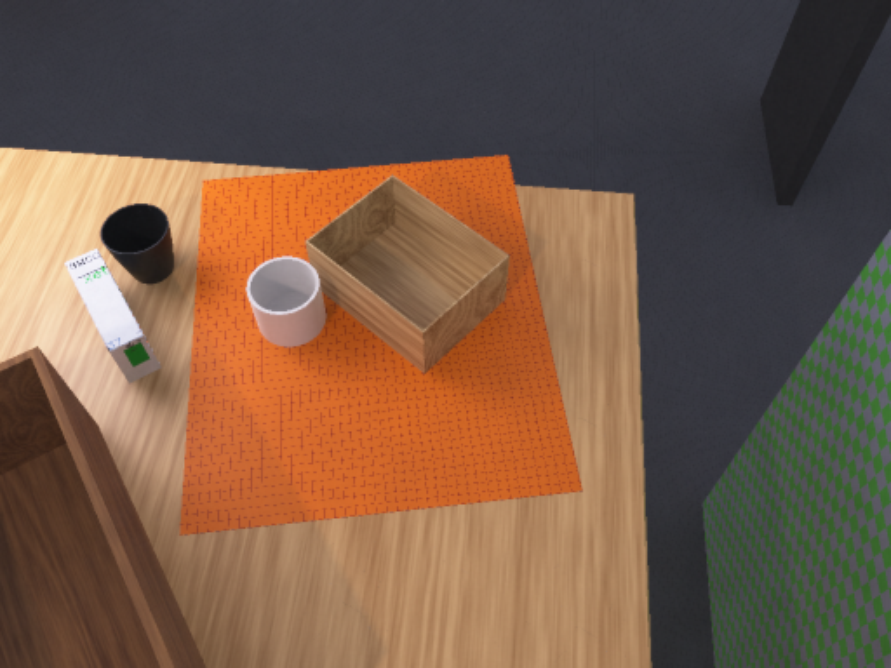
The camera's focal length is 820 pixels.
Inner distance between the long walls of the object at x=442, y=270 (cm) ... 11 centimeters
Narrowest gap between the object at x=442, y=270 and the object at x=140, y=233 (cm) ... 13 centimeters
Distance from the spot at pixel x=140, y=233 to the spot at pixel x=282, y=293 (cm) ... 16 centimeters
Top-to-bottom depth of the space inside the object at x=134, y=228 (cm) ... 5 centimeters
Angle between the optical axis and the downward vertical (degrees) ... 34 degrees
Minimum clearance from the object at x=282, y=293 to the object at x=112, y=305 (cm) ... 9 centimeters
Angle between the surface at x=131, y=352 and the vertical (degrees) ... 1 degree
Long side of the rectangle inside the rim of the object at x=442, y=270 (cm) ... 15 centimeters
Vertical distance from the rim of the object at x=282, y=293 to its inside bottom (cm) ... 5 centimeters
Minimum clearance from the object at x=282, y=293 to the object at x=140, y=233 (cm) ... 9 centimeters
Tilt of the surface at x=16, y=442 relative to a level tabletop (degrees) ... 90 degrees
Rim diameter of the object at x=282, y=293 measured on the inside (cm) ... 6 centimeters
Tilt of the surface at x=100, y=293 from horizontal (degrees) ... 0 degrees
